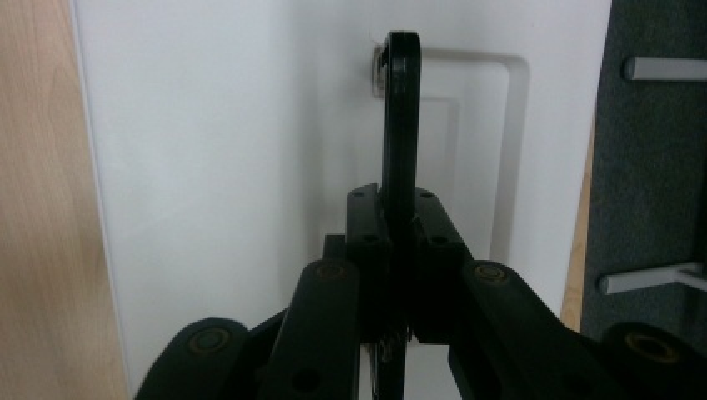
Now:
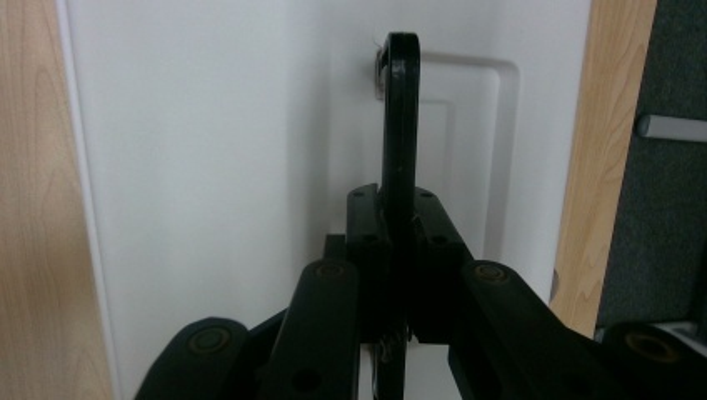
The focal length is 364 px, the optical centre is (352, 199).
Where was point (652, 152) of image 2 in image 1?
[641, 95]
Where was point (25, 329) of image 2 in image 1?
[45, 227]
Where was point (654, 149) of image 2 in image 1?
[642, 91]
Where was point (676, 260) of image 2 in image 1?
[675, 202]
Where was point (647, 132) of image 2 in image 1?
[634, 75]
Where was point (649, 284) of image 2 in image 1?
[651, 228]
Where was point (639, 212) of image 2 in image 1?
[634, 156]
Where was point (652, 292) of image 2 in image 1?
[655, 236]
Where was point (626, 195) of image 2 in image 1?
[619, 141]
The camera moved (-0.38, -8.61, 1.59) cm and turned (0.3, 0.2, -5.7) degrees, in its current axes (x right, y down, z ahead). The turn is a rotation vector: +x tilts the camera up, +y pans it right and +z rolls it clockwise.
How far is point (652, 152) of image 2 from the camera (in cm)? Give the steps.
Match in image 1: (641, 95)
Lens distortion: small
Without the rotation = (641, 95) rotated by (-0.3, -0.2, 5.7) degrees = (647, 126)
Parallax in y = 126 - 152 = -26 px
Pixels from centre = 126 - 199 = -73 px
Depth = (focal length * move down - pixels from centre * move ahead) / parallax = (364 * (-8.61) - (-73) * 1.59) / (-26) = (-3134.04 - (-116.07)) / (-26) = -3017.97 / (-26) = 116.1 cm
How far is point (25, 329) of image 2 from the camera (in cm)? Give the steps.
Match in image 1: (45, 227)
Lens distortion: small
Without the rotation = (45, 227) rotated by (-0.3, -0.2, 5.7) degrees = (41, 198)
Parallax in y = 198 - 329 = -131 px
Pixels from centre = 198 - 199 = -1 px
Depth = (focal length * move down - pixels from centre * move ahead) / parallax = (364 * (-8.61) - (-1) * 1.59) / (-131) = (-3134.04 - (-1.59)) / (-131) = -3132.45 / (-131) = 23.9 cm
